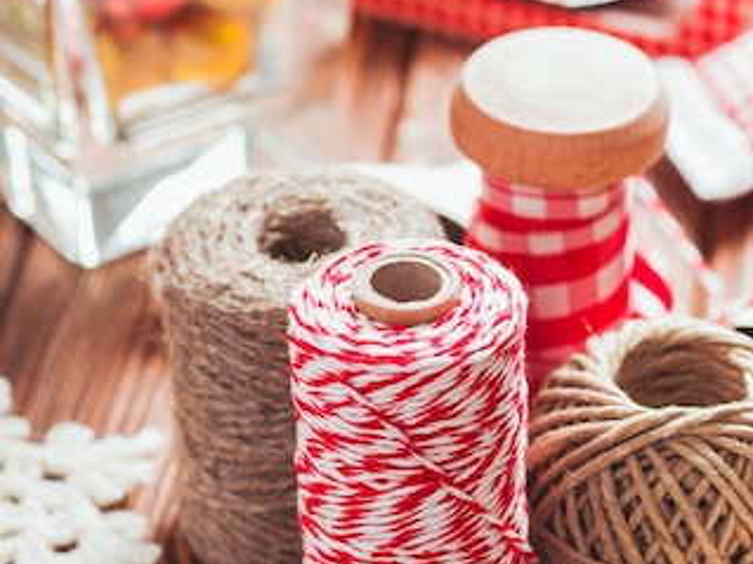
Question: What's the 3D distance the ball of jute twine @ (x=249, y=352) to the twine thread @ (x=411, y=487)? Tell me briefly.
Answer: Just about 0.06 m.

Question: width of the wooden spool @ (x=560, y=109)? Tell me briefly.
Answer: It measures about 0.05 m.

